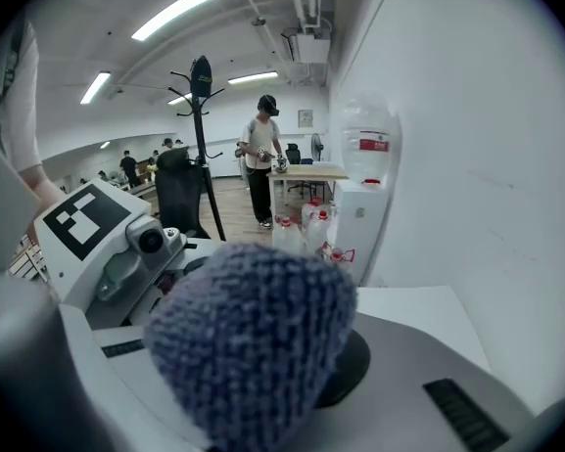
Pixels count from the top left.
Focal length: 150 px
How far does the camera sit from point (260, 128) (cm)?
Approximately 156.2 centimeters.
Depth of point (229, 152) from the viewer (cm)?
472.3 centimeters, roughly.
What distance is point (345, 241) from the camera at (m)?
0.902 meters from the camera.
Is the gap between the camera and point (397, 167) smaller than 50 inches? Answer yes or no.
Yes.
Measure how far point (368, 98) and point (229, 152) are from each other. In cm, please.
approx 513.1 centimeters
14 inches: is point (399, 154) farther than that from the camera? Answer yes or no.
Yes.
